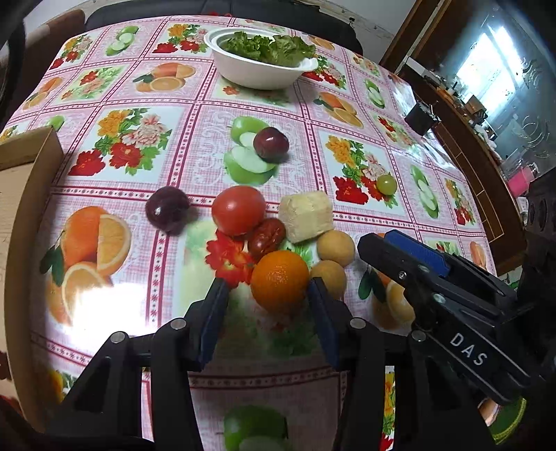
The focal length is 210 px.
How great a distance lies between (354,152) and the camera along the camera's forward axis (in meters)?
0.221

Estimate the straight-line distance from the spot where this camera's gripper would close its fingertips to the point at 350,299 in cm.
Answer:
6.5

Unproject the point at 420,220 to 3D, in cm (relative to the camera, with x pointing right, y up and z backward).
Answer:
(18.3, 0.8, -20.8)

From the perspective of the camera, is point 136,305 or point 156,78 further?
point 156,78

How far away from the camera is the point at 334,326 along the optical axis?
0.076 meters

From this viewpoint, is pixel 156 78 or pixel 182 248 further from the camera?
pixel 156 78

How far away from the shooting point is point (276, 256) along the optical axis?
0.367 feet

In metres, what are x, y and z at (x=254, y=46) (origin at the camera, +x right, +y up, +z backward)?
(-0.016, 0.227, -0.197)

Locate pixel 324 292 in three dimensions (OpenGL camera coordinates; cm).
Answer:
(2.8, -3.3, -10.1)

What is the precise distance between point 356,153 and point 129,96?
0.273 metres

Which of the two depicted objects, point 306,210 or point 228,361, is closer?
point 228,361

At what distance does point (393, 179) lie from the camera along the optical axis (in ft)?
0.642

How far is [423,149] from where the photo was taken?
0.298 meters

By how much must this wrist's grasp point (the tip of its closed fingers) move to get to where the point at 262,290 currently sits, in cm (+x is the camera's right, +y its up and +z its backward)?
(-0.2, 0.2, 2.3)

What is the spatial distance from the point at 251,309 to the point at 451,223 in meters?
0.306

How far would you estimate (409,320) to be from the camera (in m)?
0.147

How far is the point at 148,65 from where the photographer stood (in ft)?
0.671

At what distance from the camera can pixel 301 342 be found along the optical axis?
0.121 metres

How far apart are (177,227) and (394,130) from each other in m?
0.361

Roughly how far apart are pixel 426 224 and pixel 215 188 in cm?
24.1

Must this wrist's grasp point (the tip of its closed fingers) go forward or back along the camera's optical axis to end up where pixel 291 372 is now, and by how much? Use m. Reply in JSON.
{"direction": "back", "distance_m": 0.020}

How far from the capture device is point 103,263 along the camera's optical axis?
0.354 feet

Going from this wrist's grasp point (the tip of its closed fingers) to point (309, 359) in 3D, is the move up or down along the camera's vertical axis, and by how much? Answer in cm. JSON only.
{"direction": "down", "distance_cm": 5.0}

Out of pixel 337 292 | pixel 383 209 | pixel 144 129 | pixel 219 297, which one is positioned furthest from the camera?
pixel 383 209

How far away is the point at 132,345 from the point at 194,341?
0.095ft

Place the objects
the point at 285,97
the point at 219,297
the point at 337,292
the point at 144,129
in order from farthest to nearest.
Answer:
the point at 285,97, the point at 144,129, the point at 337,292, the point at 219,297

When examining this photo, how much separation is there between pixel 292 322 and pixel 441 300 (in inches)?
3.54
